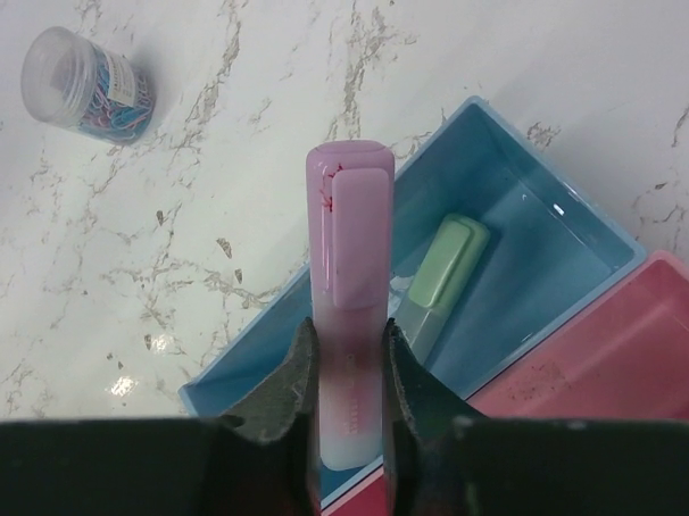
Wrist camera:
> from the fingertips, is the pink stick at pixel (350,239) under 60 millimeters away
Yep
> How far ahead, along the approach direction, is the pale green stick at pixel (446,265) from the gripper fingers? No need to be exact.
5 centimeters
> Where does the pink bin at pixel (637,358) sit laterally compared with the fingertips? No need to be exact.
Right by 12 centimeters
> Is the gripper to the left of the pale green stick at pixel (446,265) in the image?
Yep
